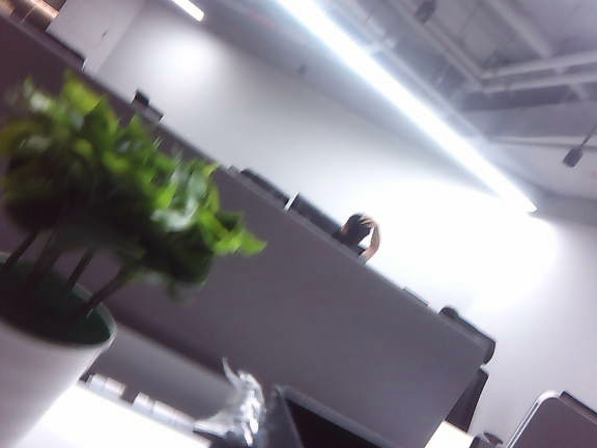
Prompt: What depth would a depth sensor at the camera report for the surface at (271, 38)? Answer in a sentence.
Response: The distance between the lens and the surface at (271, 38) is 5.02 m.

Prompt: Find the distance between the surface at (317, 351) and the camera. Answer in a sentence.
Response: The range from the camera to the surface at (317, 351) is 0.86 m.

Prompt: Is distance camera to the surface at (464, 96) smaller than 8 m?
Response: yes

Prompt: camera to the surface at (357, 46) distance pls
Answer in a sentence.
Response: The surface at (357, 46) has a depth from the camera of 4.88 m.

Prompt: i need the depth for the surface at (457, 264)
Answer in a sentence.
Response: Measured from the camera, the surface at (457, 264) is 5.41 m away.

Prompt: The surface at (430, 60) — depth? Answer in a sentence.
Response: The estimated depth of the surface at (430, 60) from the camera is 4.82 m.

